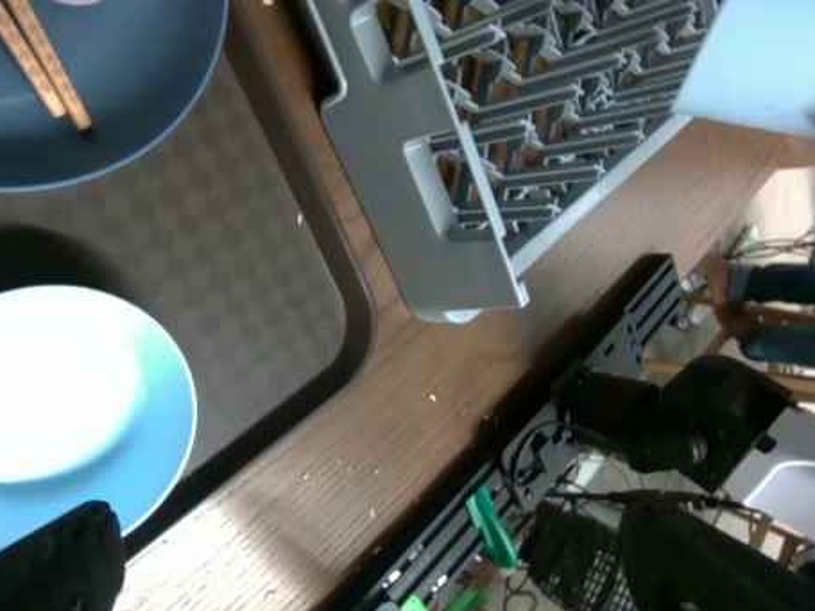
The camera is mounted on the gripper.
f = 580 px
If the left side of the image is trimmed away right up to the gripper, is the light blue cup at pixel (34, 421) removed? Yes
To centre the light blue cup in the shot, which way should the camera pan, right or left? Left
